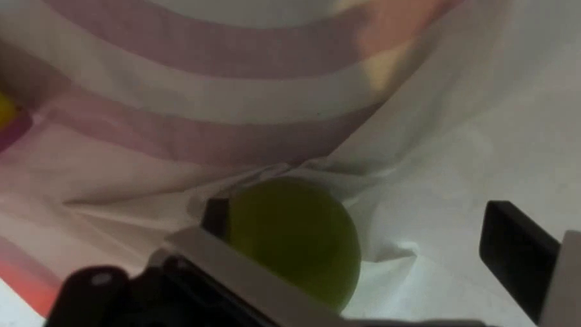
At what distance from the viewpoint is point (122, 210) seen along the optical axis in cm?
20.8

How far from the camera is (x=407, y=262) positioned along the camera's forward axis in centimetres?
23.9

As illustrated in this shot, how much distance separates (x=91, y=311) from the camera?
90 millimetres

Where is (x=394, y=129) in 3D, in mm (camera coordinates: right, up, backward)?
(44, 15, -203)

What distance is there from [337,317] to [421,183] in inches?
5.80

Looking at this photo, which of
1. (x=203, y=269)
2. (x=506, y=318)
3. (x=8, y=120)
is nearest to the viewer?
(x=203, y=269)

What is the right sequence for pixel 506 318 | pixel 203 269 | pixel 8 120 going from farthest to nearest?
pixel 506 318 > pixel 8 120 > pixel 203 269

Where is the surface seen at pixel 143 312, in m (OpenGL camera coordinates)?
(-0.033, -0.033, -0.106)

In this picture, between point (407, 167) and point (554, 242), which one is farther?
point (407, 167)

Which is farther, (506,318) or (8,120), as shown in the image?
(506,318)

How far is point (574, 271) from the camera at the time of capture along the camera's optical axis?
0.110 m

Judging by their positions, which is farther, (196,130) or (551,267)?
(196,130)

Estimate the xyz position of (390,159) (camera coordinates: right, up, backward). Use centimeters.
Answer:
(4.4, 0.2, -21.0)

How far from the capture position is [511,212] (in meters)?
0.154

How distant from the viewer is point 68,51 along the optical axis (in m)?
0.182

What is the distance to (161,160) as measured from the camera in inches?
8.08

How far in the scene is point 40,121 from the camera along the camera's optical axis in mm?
196

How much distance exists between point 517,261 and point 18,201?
0.657ft

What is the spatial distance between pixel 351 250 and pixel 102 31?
129 millimetres

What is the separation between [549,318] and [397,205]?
13.5 cm

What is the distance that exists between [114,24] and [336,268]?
0.126 m

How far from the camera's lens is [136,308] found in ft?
0.344
